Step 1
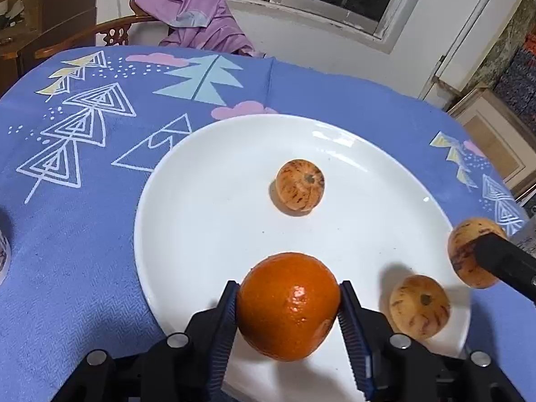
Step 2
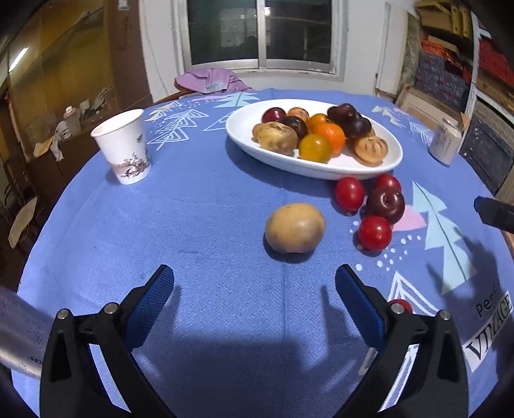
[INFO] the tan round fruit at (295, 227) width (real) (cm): 4
